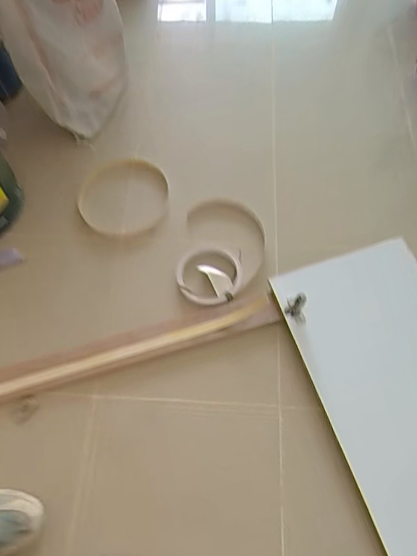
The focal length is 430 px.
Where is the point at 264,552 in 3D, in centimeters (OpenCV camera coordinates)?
(11.3, 55.3, 85.7)

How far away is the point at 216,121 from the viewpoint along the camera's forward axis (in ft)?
5.393

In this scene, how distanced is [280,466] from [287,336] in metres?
0.283

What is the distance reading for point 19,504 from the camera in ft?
2.736

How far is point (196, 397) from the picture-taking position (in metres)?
0.956

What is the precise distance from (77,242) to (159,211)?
25.1cm

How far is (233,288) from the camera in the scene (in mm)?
1045

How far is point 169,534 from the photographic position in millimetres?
898

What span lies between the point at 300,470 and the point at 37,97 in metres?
1.201

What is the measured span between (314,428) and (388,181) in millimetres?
1305

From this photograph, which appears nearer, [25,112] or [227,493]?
[227,493]

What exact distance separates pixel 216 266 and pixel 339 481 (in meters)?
0.552

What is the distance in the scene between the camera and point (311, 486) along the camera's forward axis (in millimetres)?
893

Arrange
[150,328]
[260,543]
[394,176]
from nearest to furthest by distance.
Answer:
[260,543] < [150,328] < [394,176]

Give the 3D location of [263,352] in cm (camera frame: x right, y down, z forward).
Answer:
(12.8, 17.2, 98.7)

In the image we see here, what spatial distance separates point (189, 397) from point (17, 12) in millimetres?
1016

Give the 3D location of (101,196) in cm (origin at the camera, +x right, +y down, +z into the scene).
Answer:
(-29.9, -22.8, 119.2)

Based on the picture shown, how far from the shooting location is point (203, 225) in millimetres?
1152

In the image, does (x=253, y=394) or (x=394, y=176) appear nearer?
(x=253, y=394)

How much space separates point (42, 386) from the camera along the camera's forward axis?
96.0 centimetres

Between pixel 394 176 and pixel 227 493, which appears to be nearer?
pixel 227 493

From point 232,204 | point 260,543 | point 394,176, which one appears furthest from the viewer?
point 394,176

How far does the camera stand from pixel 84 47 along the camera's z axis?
3.836 feet
